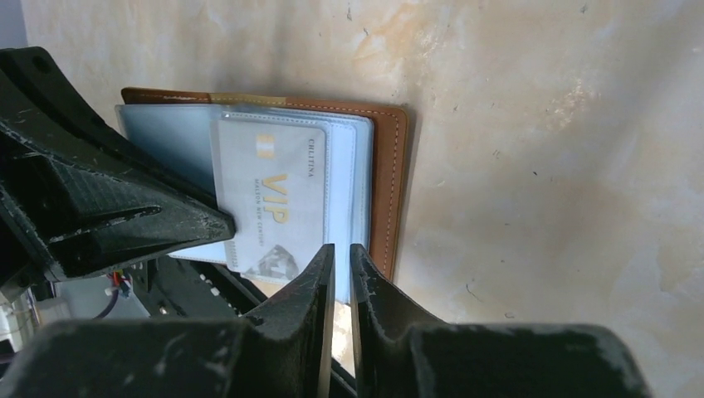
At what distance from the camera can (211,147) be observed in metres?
0.17

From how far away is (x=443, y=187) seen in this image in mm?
143

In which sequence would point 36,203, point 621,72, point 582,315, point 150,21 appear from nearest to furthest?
point 621,72
point 582,315
point 36,203
point 150,21

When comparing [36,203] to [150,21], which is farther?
[150,21]

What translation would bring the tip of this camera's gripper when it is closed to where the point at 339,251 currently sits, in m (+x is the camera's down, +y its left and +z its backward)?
(0.004, 0.002, -0.023)

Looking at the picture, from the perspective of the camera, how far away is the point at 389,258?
0.17 metres

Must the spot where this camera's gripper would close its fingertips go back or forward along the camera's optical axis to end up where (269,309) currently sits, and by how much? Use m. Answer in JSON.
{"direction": "back", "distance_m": 0.068}

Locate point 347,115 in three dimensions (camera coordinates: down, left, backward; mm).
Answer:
(-36, 2, -150)

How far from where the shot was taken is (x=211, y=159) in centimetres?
18.0

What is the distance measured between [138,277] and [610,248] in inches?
15.54

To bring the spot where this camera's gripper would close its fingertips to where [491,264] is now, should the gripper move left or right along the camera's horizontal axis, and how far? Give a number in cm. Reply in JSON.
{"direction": "right", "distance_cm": 5.7}

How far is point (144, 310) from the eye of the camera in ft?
1.29

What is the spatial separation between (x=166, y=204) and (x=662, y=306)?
0.20m

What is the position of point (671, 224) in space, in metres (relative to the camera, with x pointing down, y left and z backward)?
(0.006, -0.091, -0.101)

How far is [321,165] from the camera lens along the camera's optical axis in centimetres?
16.2

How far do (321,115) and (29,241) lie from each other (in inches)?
5.62

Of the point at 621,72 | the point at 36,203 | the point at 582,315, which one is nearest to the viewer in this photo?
the point at 621,72

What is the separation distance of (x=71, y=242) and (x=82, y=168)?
43 mm

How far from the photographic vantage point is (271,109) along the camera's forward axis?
0.527 ft

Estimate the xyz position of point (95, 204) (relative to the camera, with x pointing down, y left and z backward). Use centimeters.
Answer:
(0.1, 12.1, -16.7)

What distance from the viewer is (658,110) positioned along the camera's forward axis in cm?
9.7

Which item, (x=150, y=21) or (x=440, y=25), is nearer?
(x=440, y=25)

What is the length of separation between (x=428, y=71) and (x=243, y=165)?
93mm

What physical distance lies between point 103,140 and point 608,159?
20.4cm

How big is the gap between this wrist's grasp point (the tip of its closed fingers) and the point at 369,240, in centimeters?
2.1

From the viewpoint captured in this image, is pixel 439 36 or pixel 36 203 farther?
pixel 36 203

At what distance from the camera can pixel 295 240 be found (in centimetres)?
18.2
